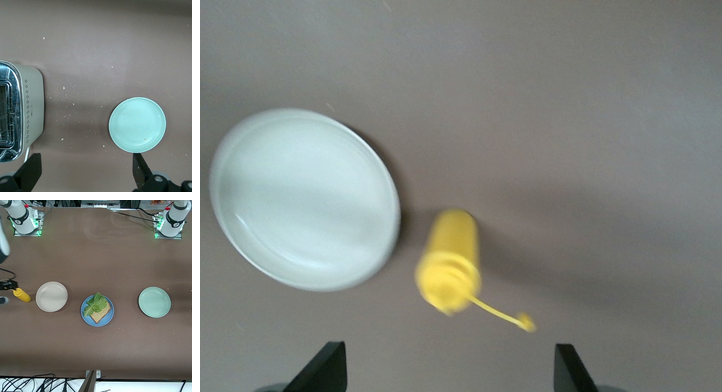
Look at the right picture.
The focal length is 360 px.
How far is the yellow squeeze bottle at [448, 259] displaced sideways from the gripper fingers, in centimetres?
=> 1.2 to the left
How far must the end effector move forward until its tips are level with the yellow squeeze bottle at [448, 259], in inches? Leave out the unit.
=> 5.7
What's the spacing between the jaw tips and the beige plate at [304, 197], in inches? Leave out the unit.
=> 12.1
